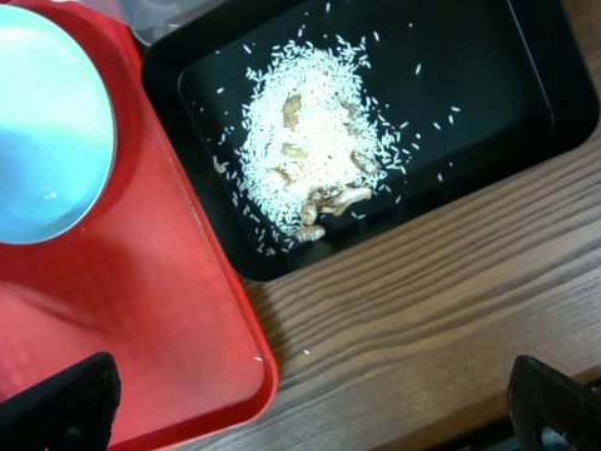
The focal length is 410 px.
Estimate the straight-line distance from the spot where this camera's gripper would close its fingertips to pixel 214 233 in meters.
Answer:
0.224

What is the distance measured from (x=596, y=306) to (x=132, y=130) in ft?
1.293

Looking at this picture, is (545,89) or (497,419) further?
(497,419)

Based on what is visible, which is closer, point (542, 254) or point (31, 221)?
point (542, 254)

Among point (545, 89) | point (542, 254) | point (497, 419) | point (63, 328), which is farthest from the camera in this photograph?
point (63, 328)

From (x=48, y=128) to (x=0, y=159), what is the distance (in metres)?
0.054

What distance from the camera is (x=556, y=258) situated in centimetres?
30.5

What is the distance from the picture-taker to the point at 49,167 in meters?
0.344

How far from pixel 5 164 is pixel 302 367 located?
1.004 ft

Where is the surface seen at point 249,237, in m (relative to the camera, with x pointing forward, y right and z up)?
(0.333, -0.041, -0.010)

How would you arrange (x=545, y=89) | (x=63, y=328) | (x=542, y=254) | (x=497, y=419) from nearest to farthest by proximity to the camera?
(x=545, y=89)
(x=542, y=254)
(x=497, y=419)
(x=63, y=328)

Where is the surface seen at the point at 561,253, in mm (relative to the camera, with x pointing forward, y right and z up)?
(304, 201, -22)

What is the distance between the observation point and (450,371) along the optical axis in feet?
1.087

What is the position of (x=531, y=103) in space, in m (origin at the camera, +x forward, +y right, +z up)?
(0.288, 0.168, 0.089)

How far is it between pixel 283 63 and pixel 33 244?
0.269m

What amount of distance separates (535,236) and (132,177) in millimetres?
325

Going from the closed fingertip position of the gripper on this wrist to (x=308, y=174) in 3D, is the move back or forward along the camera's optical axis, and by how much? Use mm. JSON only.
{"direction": "forward", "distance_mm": 220}

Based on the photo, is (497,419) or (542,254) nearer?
(542,254)

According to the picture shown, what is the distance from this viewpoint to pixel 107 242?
353 mm

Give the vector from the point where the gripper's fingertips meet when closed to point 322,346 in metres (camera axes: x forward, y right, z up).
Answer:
(0.248, 0.016, -0.067)

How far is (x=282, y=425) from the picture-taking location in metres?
0.360

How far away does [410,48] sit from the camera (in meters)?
0.293

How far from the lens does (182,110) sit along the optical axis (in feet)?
1.053

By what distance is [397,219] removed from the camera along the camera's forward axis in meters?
0.297

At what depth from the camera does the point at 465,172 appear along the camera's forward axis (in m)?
0.302

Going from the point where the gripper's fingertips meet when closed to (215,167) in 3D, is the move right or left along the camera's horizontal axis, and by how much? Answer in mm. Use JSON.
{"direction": "left", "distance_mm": 70}

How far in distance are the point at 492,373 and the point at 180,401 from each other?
271 millimetres
